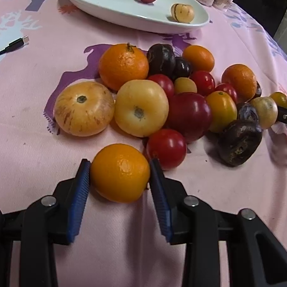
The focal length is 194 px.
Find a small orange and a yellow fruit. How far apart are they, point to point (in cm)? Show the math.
Small orange: pixel (119, 178), depth: about 10.5 cm
Yellow fruit: pixel (181, 12), depth: about 26.5 cm
Gap across the image: about 22.4 cm
Depth gap = 26.5 - 10.5 = 16.0 cm
Distance = sqrt(gap across the image^2 + depth gap^2) = sqrt(22.4^2 + 16.0^2) = 27.5 cm
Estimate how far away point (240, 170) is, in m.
0.154
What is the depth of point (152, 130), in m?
0.140
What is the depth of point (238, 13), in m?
0.470
